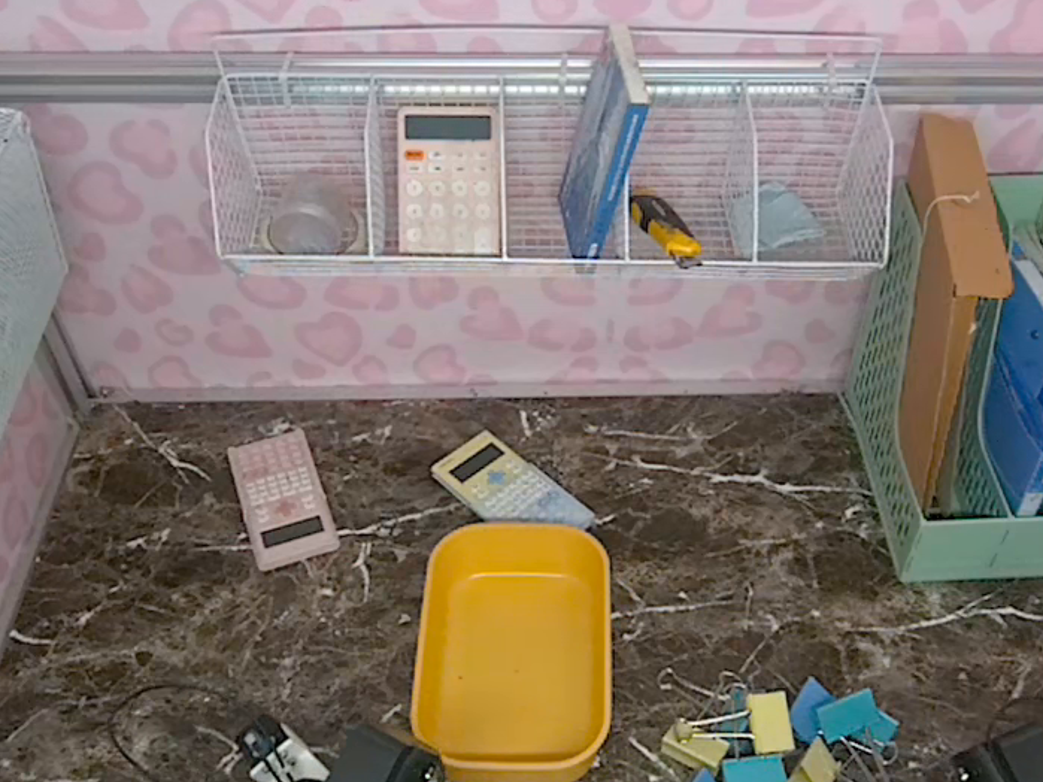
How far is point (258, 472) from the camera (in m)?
1.144
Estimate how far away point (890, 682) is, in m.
1.005
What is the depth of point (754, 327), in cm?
121.7
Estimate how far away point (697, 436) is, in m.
1.196
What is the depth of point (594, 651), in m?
0.971
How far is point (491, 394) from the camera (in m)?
1.254
